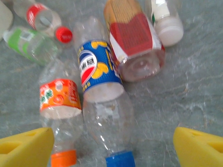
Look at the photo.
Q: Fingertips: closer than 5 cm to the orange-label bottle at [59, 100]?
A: Nope
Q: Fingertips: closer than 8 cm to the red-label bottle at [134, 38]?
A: Nope
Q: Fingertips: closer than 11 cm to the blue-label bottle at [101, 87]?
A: Yep
